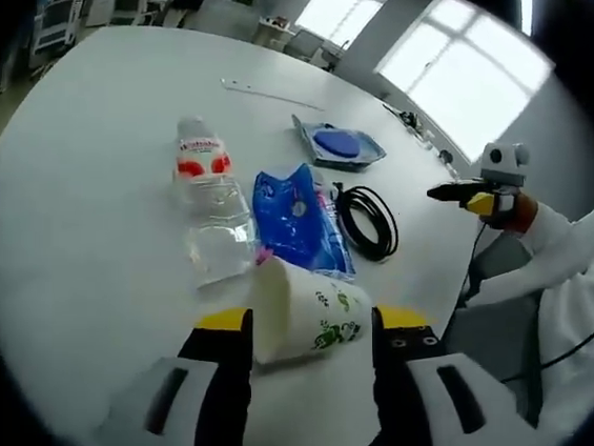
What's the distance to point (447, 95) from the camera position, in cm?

That's 173.3 cm.

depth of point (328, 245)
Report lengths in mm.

Point (328, 245) sits about 220 mm away.

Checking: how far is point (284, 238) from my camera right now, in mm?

Roughly 216 mm.

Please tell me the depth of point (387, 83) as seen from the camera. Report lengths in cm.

Around 219.5 cm.

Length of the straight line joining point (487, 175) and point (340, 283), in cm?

I get 30.7 cm.

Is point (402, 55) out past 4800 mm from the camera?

no

